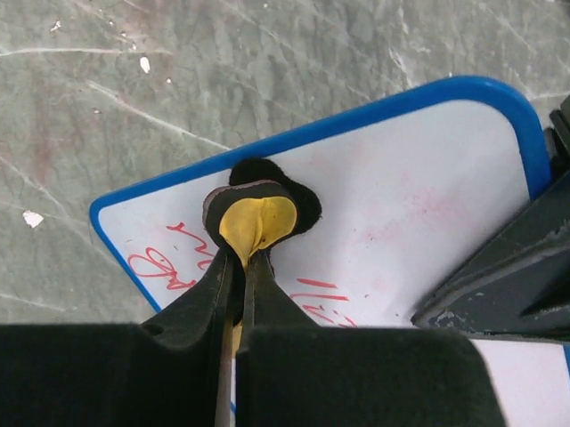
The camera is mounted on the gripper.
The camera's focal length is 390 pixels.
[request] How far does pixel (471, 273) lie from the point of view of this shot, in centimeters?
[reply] ~12.9 centimeters
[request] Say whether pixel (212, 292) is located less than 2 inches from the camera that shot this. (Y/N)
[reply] N
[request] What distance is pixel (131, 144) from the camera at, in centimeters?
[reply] ~21.8 centimeters
